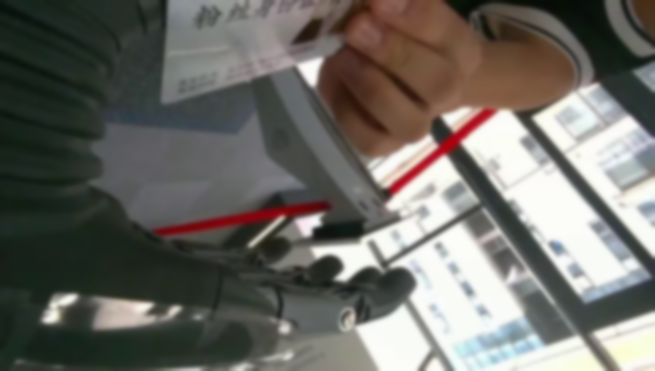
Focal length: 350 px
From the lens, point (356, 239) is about 1.1 metres away.
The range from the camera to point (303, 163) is 1.3 metres.
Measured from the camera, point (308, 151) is 1.3 metres away.
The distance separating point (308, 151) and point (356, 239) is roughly 0.4 metres.
